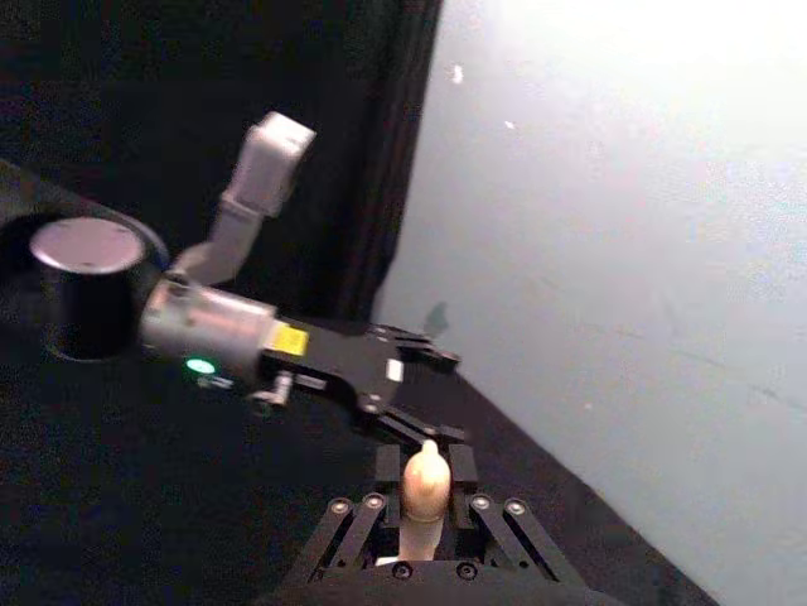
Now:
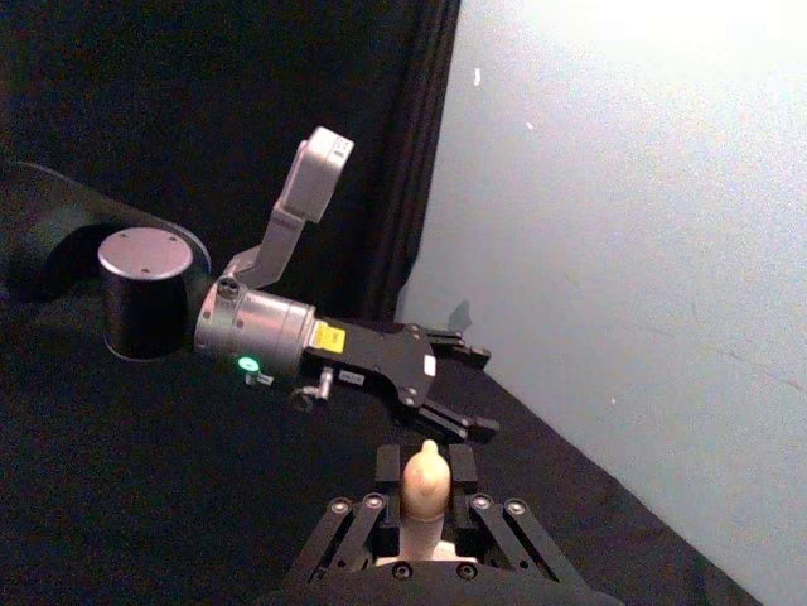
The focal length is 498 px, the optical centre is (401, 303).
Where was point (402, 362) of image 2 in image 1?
[366, 367]
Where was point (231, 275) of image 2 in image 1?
[181, 271]
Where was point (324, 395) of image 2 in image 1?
[280, 401]
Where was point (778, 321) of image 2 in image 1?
[757, 328]
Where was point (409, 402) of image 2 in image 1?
[370, 408]
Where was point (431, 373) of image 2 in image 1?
[397, 378]
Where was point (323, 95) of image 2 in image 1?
[300, 88]
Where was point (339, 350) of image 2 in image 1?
[299, 353]
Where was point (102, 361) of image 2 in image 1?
[53, 361]
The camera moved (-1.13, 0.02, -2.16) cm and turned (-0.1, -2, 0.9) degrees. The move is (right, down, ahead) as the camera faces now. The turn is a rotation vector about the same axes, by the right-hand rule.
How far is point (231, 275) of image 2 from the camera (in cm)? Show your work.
In image 1: (181, 271)
Lens distortion: small
Corrected for the turn = (181, 271) rotated by (0.1, 2, -0.9) degrees = (201, 274)
Shift in x = 201 - 231 = -30 px
Pixels from centre = 201 - 401 = -200 px
Depth = (focal length * move right - pixels from centre * move ahead) / shift = (498 * (-1.13) - (-200) * (-2.16)) / (-30) = (-562.74 - 432) / (-30) = -994.74 / (-30) = 33.2 cm
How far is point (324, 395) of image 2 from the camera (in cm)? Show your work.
In image 1: (280, 401)
Lens distortion: small
Corrected for the turn = (280, 401) rotated by (0.1, 2, -0.9) degrees = (300, 401)
Shift in x = 300 - 324 = -24 px
Pixels from centre = 300 - 401 = -101 px
Depth = (focal length * move right - pixels from centre * move ahead) / shift = (498 * (-1.13) - (-101) * (-2.16)) / (-24) = (-562.74 - 218.16) / (-24) = -780.9 / (-24) = 32.5 cm
